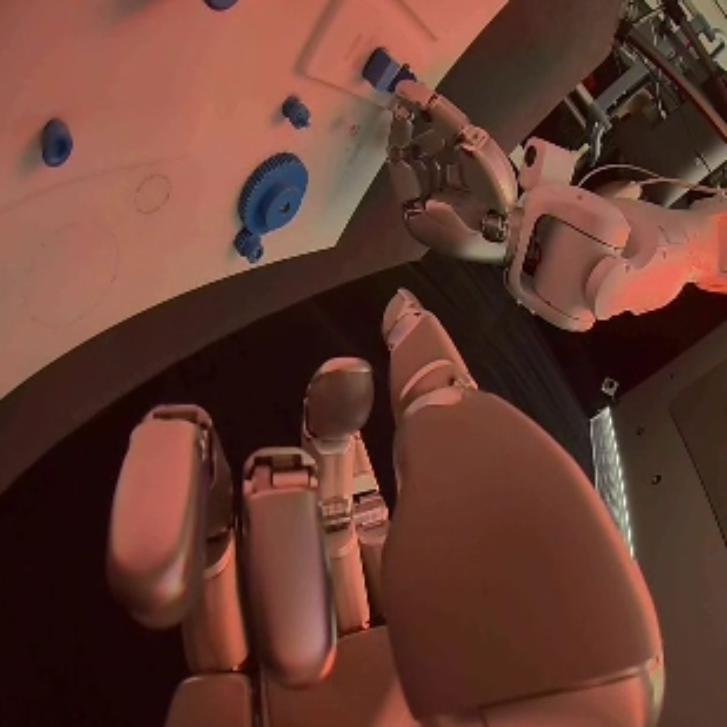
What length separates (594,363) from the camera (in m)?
2.41

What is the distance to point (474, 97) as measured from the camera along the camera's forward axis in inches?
13.64

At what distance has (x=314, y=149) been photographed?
0.25 meters

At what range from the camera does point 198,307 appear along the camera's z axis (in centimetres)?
28.9

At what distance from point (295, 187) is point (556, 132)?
1.66 m

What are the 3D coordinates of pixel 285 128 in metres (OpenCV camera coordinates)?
(-0.060, -0.138, 0.213)

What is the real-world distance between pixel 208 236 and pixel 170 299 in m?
0.06

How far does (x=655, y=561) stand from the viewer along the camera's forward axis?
119.4cm

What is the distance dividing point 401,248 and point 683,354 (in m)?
2.97

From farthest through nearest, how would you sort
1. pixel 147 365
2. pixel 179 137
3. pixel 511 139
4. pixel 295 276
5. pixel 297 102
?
pixel 511 139 > pixel 295 276 > pixel 147 365 > pixel 297 102 > pixel 179 137

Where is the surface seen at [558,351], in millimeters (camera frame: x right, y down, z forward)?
(1736, -140, 2507)

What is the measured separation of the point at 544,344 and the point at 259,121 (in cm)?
267.4

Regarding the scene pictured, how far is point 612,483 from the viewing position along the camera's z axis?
1.85m

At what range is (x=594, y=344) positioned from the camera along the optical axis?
7.755ft

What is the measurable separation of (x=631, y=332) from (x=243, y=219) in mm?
3074

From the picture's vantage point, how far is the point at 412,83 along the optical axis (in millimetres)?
224

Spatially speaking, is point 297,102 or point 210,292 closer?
point 297,102

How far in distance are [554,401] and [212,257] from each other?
2346 millimetres

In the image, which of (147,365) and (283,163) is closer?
(283,163)

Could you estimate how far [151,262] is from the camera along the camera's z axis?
0.672 feet

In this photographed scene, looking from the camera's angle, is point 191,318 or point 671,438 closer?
point 191,318

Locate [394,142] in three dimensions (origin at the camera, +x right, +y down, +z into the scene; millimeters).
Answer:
(21, -158, 262)

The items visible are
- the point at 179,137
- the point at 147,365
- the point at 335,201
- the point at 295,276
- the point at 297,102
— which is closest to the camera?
the point at 179,137
